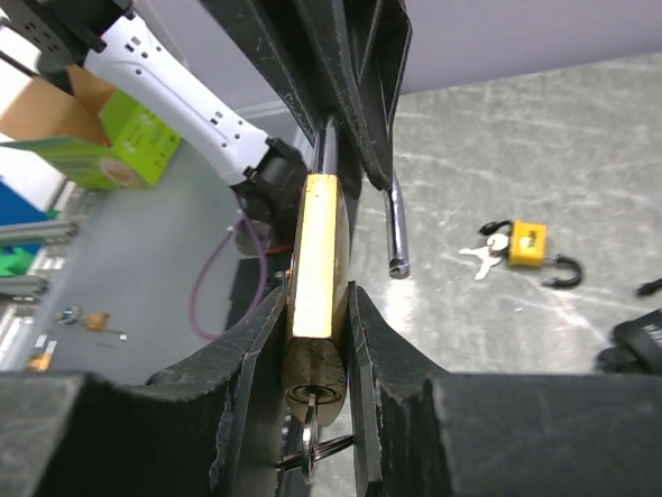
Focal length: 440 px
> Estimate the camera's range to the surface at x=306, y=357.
roughly 0.100m
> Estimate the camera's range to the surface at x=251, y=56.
roughly 0.154m
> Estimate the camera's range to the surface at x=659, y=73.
roughly 0.569m
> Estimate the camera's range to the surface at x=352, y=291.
roughly 0.138m
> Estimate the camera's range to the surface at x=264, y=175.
roughly 0.512m
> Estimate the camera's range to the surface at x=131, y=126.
roughly 0.742m
